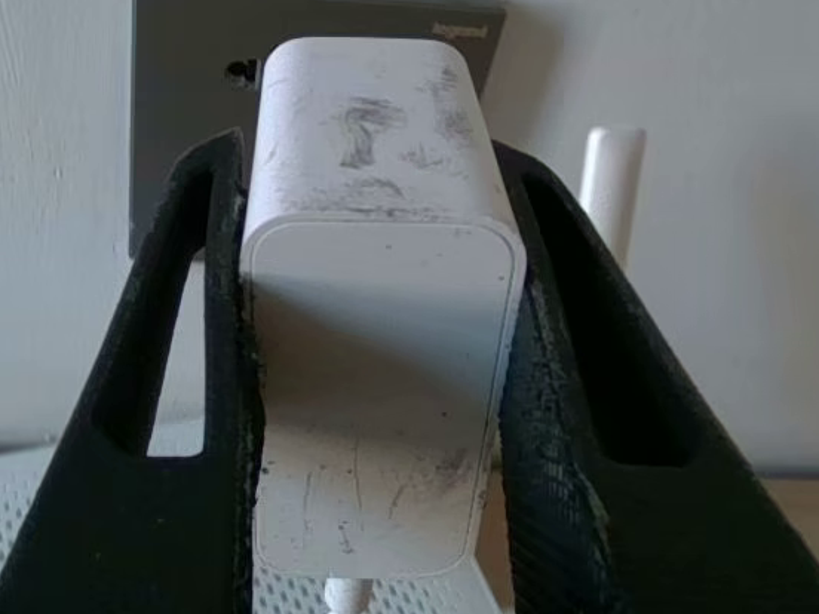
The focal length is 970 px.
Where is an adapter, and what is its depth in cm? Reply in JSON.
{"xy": [380, 258], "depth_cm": 9.5}
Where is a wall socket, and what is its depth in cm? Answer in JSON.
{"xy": [184, 80], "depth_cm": 23.9}
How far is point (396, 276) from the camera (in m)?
0.096
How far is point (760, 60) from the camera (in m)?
0.254
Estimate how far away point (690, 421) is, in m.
0.082
